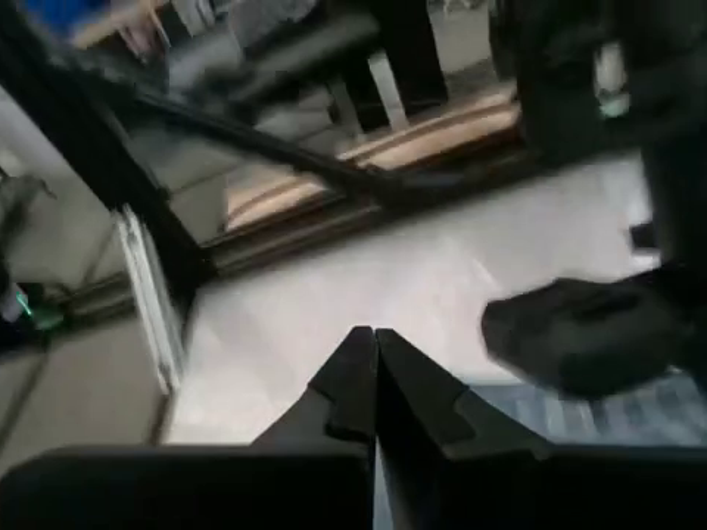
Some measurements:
(1) What depth does the camera see the point at (x=33, y=274) at (centimetres)?
Solution: Looks like 51.2 cm.
(2) Please give distance of the point at (x=429, y=379) from the point at (x=52, y=299). (in centimetres)
Solution: Roughly 52.8 cm in a straight line.
(3) How much distance lies between the point at (x=220, y=268) and the point at (x=33, y=274), point to point (centimetres)?
Solution: It comes to 23.4 cm.
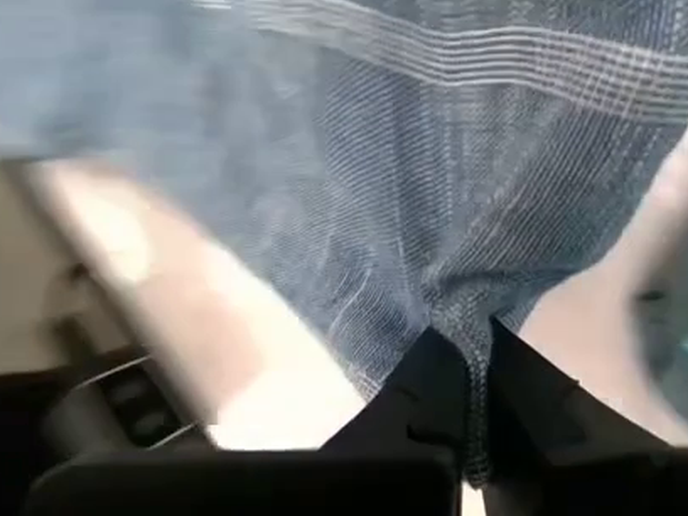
(4) What depth does the camera see the point at (x=66, y=339) at (centimetres)?
Solution: Looks like 28.0 cm.
(5) Please give distance of the point at (x=66, y=339) from the point at (x=196, y=76). (in centimetres)
Solution: Roughly 14.3 cm in a straight line.
(6) How much distance lies between the point at (x=344, y=402) and the point at (x=255, y=484), point to point (centimetres)?
Solution: It comes to 22.7 cm.
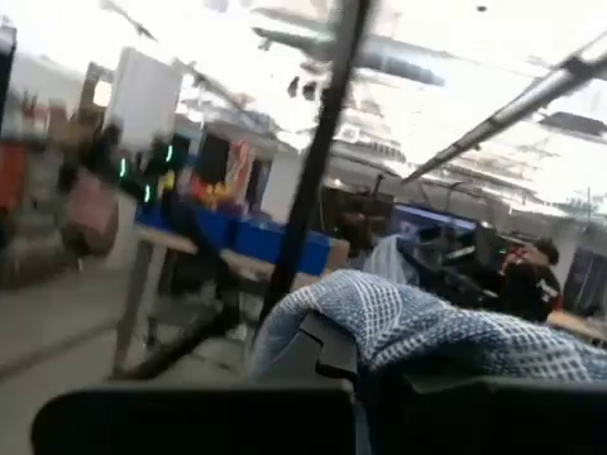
(7) What depth does the camera see the point at (x=91, y=374) at (centimetres)?
Solution: Looks like 265.9 cm.
(8) Please give distance of the point at (x=91, y=374) from the point at (x=307, y=357). (in centimetres)
Solution: Roughly 308.0 cm in a straight line.
(9) How much distance lies between the point at (x=411, y=405) and the point at (x=385, y=312), point to point (centimetres)?
Solution: It comes to 2.5 cm.
